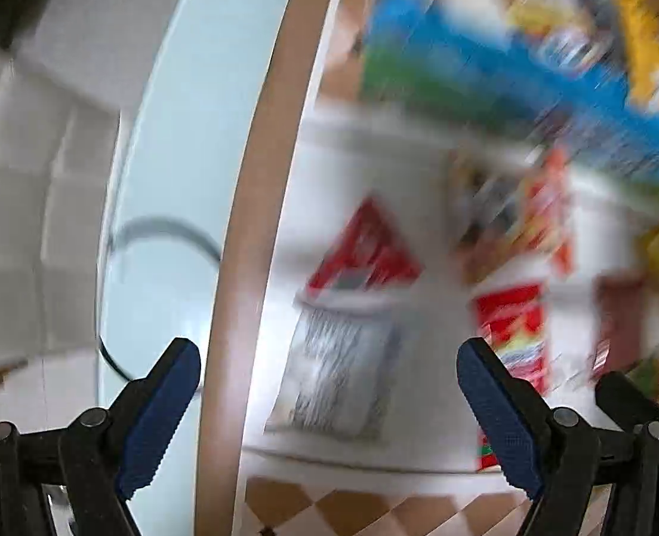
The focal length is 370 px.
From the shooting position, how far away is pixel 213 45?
225 millimetres

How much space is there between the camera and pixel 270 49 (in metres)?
0.225

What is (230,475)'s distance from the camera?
0.231 metres

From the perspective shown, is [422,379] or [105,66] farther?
[105,66]

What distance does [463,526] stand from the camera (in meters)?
0.236

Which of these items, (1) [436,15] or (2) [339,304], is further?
(2) [339,304]

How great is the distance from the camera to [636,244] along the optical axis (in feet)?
0.755

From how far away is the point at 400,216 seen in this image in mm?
227

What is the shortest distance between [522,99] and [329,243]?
141 millimetres

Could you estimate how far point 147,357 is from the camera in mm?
231

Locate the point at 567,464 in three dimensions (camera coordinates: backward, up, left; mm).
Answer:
(-58, -43, -50)

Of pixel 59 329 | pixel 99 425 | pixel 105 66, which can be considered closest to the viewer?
pixel 99 425

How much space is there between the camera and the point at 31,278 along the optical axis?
0.378 m

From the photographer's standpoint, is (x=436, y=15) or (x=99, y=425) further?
(x=436, y=15)

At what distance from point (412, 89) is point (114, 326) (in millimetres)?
251

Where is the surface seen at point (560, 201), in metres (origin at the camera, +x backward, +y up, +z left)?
(-0.192, 0.039, -0.143)

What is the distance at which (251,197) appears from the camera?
226 mm

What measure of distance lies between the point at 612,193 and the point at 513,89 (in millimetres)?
162

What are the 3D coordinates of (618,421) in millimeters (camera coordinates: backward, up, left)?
(-115, -72, -128)

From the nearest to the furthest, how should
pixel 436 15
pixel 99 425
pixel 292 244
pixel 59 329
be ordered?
pixel 99 425, pixel 436 15, pixel 292 244, pixel 59 329

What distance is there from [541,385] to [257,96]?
29.1cm

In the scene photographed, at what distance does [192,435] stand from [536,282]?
267mm

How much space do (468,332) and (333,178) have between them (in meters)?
0.134
